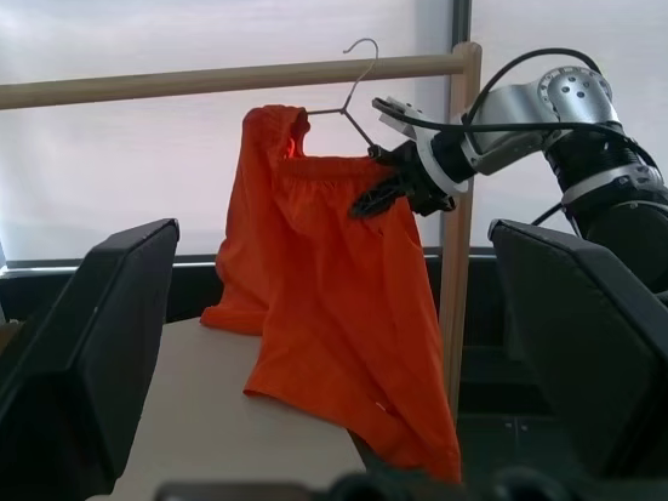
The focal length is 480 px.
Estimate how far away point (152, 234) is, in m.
0.094
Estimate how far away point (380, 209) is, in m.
0.486
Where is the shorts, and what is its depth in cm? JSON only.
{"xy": [331, 282], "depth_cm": 54.0}
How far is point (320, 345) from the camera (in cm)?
53.5
